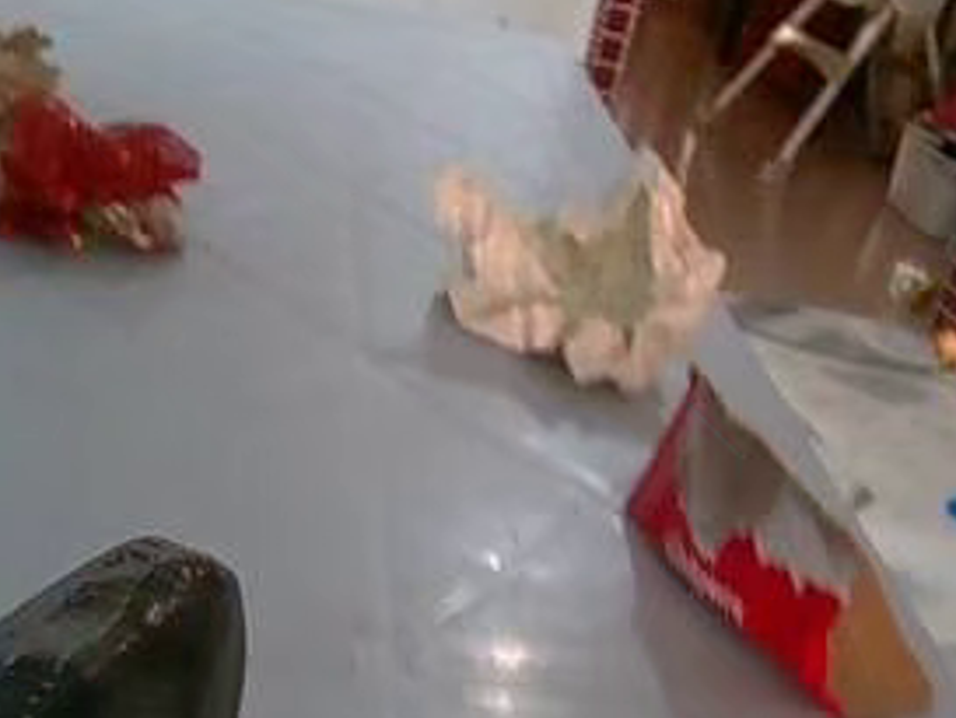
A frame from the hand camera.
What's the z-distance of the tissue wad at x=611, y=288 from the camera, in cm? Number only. 53.2
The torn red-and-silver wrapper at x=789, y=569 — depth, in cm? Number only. 36.6
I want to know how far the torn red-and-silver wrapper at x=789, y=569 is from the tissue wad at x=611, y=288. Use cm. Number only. 19.5
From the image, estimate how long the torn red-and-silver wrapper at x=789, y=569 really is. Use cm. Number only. 11.0
